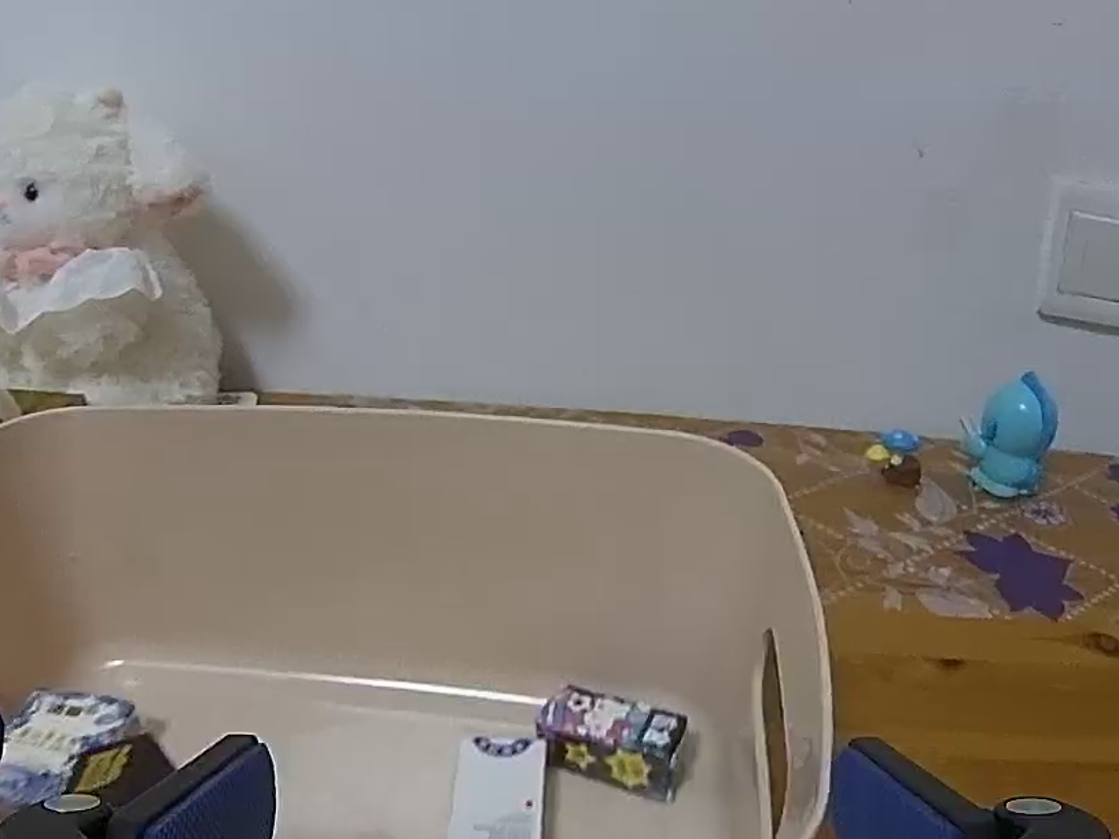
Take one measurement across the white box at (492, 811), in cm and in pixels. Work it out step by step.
Physical span: about 3.1 cm
Opposite edges: (450, 809), (542, 815)
Span in pixels = sqrt((542 - 450)^2 + (815 - 809)^2) = 92 px
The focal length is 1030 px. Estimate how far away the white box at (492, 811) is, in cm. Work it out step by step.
Distance from the camera = focal length * physical span / span in pixels = 1030 * 3.1 / 92 = 34.7 cm
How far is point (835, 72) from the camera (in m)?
0.523
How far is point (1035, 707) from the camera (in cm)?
39.8
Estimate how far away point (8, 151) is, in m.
0.487
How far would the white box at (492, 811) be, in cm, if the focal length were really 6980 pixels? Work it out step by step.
Distance from the camera = focal length * physical span / span in pixels = 6980 * 3.1 / 92 = 235.2 cm
